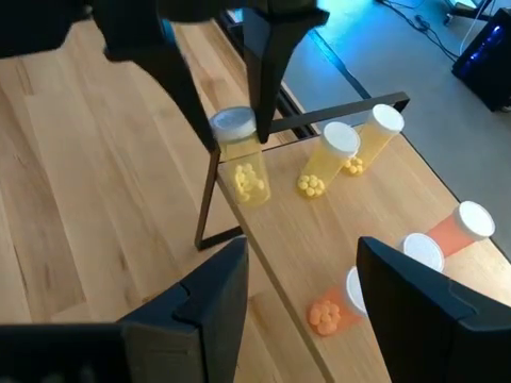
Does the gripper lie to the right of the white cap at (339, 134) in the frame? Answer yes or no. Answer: No.
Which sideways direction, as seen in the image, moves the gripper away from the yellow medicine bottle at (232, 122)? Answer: right
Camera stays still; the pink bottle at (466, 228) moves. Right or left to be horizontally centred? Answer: left
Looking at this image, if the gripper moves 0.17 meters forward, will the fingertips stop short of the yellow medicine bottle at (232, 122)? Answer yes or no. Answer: No.
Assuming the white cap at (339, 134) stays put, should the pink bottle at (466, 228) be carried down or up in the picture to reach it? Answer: up
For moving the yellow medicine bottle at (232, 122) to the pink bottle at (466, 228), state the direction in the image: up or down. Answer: down
